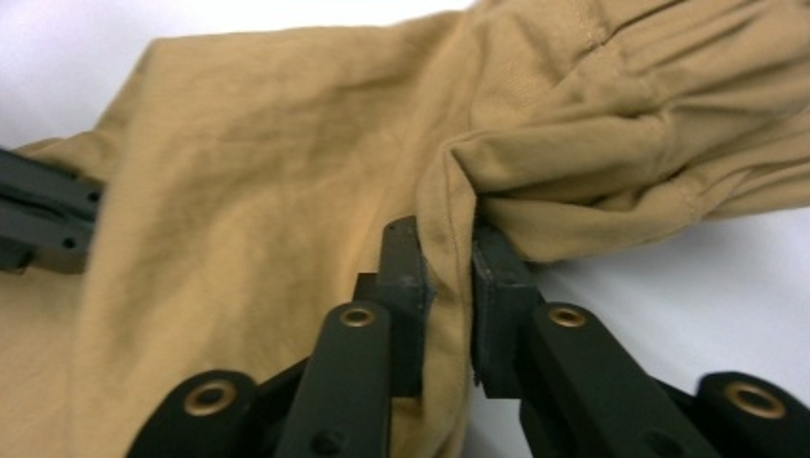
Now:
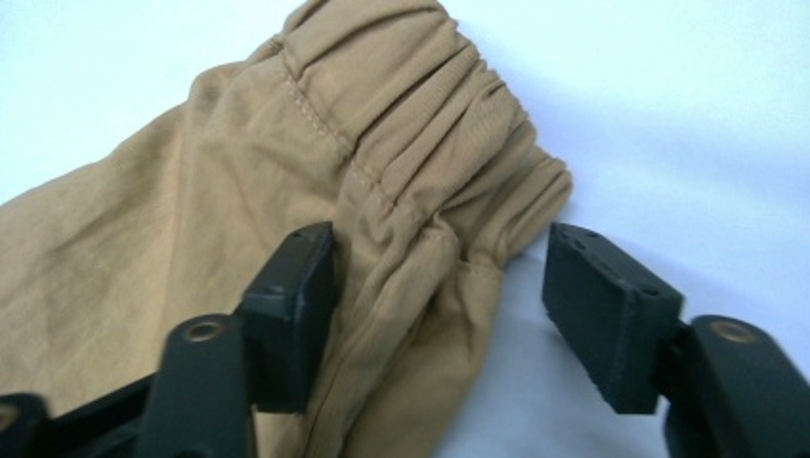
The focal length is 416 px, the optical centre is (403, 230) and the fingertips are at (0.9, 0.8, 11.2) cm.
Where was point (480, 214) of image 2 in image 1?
[718, 143]
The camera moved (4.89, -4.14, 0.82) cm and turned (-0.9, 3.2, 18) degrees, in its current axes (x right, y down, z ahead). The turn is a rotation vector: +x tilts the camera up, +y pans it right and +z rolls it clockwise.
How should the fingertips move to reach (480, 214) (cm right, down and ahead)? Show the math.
Match in image 1: (718, 143)
Lens distortion: small
With the camera's turn undone = (718, 143) rotated by (0.9, -3.2, -18) degrees = (643, 53)
Shift in x = 643 − 480 = 163 px
Pixels from centre = 643 − 403 = 240 px
Depth = (focal length × move right − pixels from centre × move ahead) / shift = (416 × 4.89 − 240 × 0.82) / 163 = (2034.24 − 196.8) / 163 = 1837.44 / 163 = 11.3 cm
Right of the camera = (x − centre x) × depth / focal length = (480 − 403) × 11.3 / 416 = 2.1 cm
Down from the camera = (y − centre y) × depth / focal length = (214 − 230) × 11.3 / 416 = -0.4 cm
From the fingertips = (right, down, depth) − fingertips = (2.1, -0.4, 11.3) − (0.9, 0.8, 11.2) = (1.2, -1.2, 0.1) cm
Between the fingers? maybe
